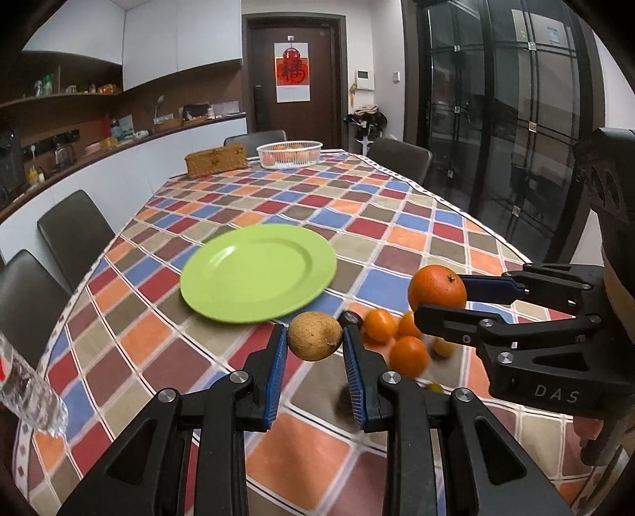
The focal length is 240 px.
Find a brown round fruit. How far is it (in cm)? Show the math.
Pixel: (314, 335)
Opposite edges: (287, 336), (341, 336)
Size in pixels = 341 − 287 = 54 px
Actual size ≈ 2.7 cm
Depth = focal length × actual size ÷ size in pixels = 240 × 2.7 ÷ 54 = 12.0 cm
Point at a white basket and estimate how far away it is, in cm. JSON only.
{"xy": [285, 154], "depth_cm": 79.6}
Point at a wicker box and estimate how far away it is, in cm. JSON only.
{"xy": [226, 158], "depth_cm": 86.1}
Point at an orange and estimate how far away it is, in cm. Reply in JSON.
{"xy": [439, 285], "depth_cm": 13.6}
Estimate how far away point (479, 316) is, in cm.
10.2
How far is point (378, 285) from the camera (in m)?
0.313
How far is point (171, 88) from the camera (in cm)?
140.7
